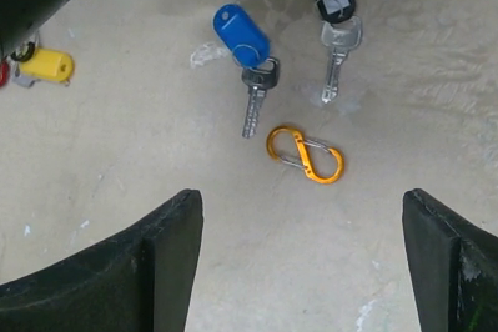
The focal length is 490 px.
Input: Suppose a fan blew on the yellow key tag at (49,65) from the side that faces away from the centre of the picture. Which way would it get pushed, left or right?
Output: right
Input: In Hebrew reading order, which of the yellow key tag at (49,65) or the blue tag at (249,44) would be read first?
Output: the blue tag
